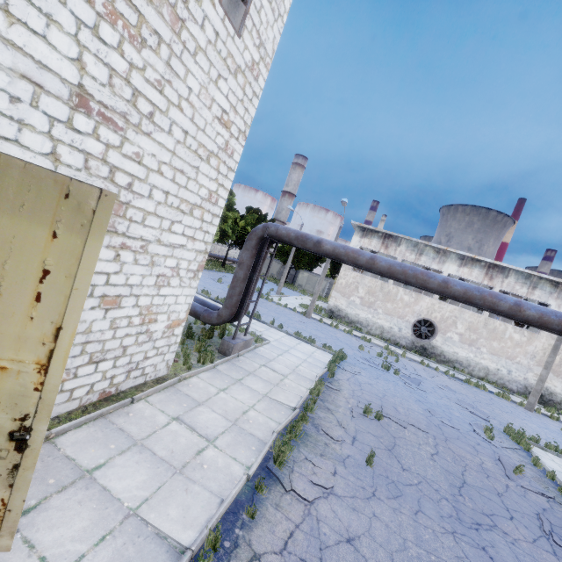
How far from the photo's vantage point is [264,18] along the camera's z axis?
6.64 meters

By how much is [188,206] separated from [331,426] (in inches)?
289

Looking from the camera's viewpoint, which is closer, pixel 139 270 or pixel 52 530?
pixel 52 530

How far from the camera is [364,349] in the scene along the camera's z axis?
66.0 ft

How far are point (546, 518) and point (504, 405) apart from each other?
13532mm

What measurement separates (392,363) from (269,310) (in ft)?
31.7

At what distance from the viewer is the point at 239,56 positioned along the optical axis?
6.33 meters

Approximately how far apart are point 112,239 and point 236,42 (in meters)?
5.00

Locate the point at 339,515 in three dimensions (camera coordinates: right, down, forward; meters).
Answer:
(1.11, 4.45, 5.34)

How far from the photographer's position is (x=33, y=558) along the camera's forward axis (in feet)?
10.7

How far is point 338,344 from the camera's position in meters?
19.1

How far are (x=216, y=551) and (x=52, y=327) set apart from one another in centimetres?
380

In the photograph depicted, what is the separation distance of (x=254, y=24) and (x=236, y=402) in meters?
9.39

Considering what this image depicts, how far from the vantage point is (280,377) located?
10.6m

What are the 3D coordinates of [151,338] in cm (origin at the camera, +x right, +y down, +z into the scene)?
(-320, 142, 695)

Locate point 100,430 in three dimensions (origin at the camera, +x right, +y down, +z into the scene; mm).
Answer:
(-3424, 2841, 5332)

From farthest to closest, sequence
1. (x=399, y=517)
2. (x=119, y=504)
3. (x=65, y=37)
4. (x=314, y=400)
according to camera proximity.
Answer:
(x=314, y=400) > (x=399, y=517) > (x=119, y=504) > (x=65, y=37)

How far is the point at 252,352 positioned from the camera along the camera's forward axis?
1207 cm

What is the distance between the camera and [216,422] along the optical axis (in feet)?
21.9

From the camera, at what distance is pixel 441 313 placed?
83.7 ft

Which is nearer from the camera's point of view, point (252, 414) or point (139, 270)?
point (139, 270)

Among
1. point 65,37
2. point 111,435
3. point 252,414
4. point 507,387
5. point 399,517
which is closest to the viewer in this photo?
point 65,37

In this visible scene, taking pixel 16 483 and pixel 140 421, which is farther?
pixel 140 421
